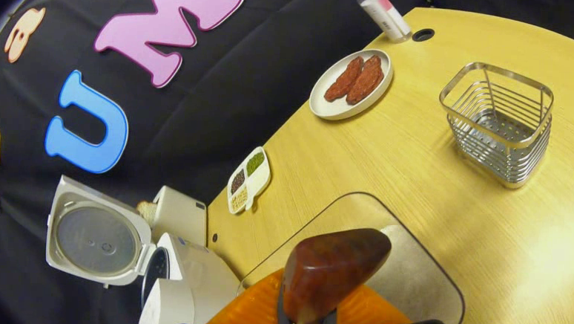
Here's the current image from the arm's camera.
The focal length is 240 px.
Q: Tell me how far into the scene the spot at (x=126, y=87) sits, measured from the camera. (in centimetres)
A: Maybe 52.0cm.
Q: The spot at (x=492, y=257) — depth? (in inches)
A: The camera is 5.5in from the spot at (x=492, y=257).
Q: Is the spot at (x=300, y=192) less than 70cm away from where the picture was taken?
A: Yes
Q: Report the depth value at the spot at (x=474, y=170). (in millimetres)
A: About 202mm.
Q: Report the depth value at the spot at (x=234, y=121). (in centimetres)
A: The camera is 67.1cm from the spot at (x=234, y=121).
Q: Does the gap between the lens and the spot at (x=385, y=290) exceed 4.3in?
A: Yes
